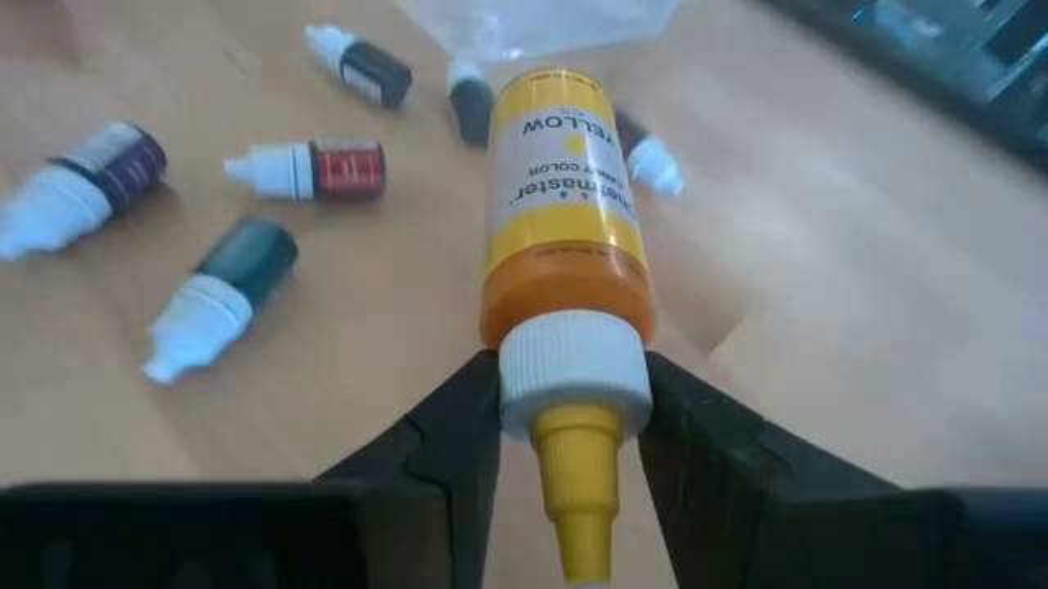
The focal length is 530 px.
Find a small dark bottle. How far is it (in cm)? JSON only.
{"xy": [365, 66], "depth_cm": 21.8}
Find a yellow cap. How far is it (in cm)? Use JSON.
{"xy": [577, 431], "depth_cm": 8.4}
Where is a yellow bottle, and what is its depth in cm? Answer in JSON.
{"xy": [569, 310], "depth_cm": 9.6}
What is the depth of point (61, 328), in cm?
14.0
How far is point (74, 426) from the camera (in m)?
0.13
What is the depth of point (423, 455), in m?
0.06
